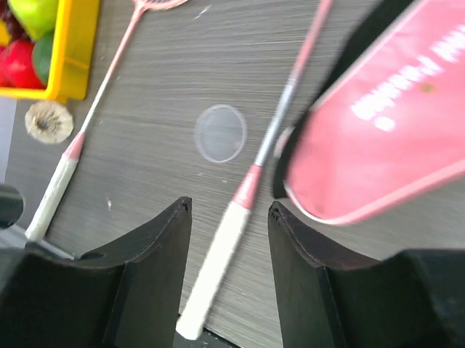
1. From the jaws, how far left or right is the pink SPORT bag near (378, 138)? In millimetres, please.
Roughly 122 millimetres to the right for the pink SPORT bag near (378, 138).
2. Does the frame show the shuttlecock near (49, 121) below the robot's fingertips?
No.
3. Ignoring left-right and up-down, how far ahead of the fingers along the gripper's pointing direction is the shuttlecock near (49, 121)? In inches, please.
10.9 inches more.
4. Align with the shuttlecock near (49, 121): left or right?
For the shuttlecock near (49, 121), it's left.
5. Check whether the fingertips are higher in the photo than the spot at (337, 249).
Yes.
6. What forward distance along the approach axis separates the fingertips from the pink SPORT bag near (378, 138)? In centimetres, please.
The pink SPORT bag near (378, 138): 9.0 centimetres.
